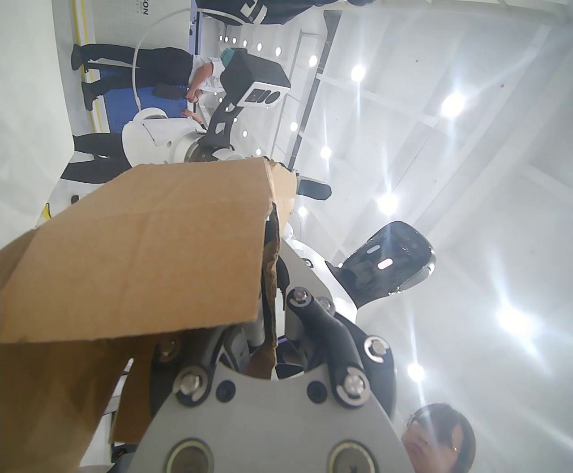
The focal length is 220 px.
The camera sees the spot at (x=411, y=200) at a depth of 3.8 meters.
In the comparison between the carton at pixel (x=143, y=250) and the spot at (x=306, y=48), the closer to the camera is the carton at pixel (x=143, y=250).
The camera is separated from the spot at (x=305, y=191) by 0.3 meters.
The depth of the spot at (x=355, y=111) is 4.2 meters.
